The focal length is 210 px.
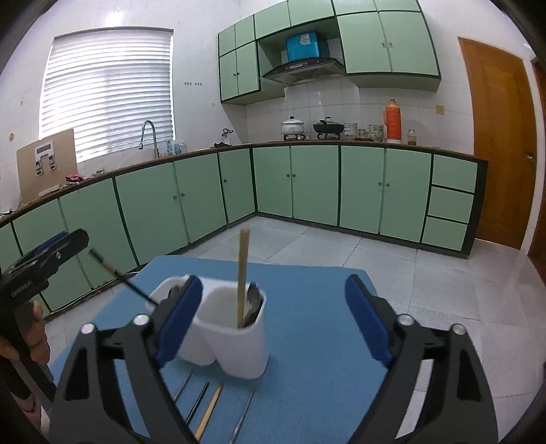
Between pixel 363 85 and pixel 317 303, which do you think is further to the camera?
pixel 363 85

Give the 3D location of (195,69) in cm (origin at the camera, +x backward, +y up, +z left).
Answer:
(-177.7, 174.4, 89.6)

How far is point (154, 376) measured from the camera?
0.045 m

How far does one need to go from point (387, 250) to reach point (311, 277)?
1.243 meters

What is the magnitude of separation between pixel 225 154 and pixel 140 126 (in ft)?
2.994

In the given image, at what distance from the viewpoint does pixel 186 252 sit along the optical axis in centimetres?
162.2

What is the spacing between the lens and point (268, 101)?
2284mm

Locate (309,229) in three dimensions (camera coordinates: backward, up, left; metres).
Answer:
(-1.891, -0.053, -0.317)

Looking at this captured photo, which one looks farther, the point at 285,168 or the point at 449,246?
the point at 285,168

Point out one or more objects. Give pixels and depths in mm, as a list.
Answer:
- blue cloth (307, 328): 316 mm
- spoon (253, 301): 221 mm
- white holder (235, 345): 195 mm
- wooden chopstick (243, 270): 179 mm

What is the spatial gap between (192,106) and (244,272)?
7.710ft

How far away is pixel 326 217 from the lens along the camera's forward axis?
5.926ft

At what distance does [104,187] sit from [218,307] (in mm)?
1336

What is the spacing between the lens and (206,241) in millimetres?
1780

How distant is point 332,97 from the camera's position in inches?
71.60

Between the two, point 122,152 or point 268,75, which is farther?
point 268,75

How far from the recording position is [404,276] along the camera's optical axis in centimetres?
111.4

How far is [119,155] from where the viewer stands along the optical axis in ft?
4.694
